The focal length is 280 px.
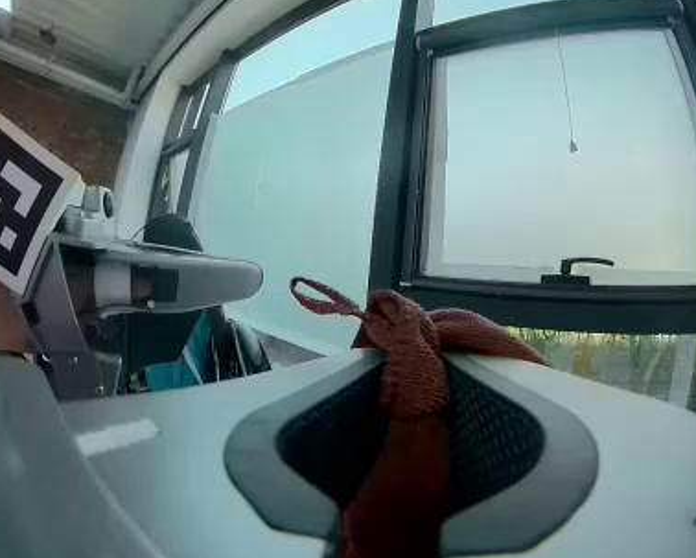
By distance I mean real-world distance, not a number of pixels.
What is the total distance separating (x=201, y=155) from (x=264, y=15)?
3.441 feet

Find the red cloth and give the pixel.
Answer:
(400, 490)

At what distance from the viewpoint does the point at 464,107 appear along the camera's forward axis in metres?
0.695

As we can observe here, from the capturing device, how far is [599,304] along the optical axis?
463 millimetres

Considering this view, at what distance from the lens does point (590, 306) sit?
1.564ft

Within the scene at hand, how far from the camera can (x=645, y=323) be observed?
1.303 ft

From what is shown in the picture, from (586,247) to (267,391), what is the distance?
29.26 inches

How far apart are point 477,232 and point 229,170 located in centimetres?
152.8

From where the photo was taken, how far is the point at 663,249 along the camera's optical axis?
393 millimetres

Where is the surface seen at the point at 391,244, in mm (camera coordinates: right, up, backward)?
(116, 94, -751)

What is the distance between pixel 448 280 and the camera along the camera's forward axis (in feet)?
2.296

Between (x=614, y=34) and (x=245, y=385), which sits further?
(x=614, y=34)

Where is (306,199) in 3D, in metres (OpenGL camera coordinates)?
(-0.180, 0.323, -1.149)

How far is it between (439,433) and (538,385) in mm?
43

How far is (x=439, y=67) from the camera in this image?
28.77 inches

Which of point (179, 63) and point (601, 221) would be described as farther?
point (179, 63)

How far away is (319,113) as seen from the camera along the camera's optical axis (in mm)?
1111

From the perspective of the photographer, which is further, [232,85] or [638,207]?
[232,85]
